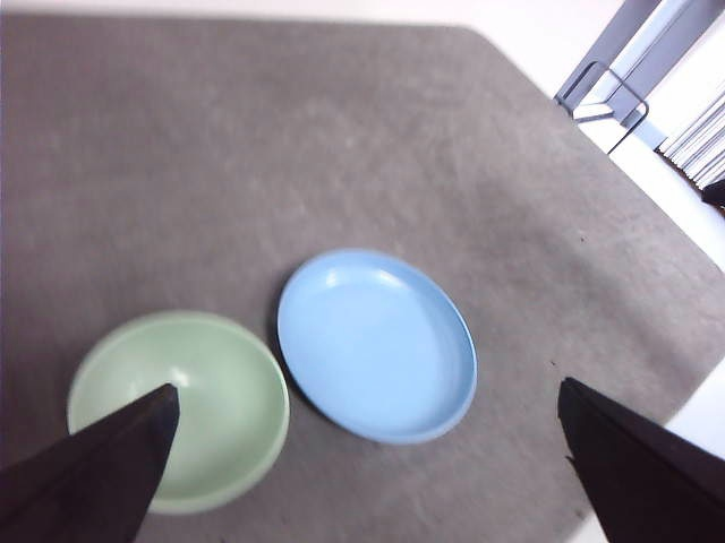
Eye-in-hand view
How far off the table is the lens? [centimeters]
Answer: approx. 39.4 cm
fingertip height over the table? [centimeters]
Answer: approx. 28.9 cm
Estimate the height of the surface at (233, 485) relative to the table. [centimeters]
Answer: approx. 1.9 cm
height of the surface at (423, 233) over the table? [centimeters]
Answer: approx. 0.0 cm
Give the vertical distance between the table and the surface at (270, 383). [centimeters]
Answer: approx. 4.0 cm
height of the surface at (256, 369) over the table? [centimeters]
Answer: approx. 3.7 cm
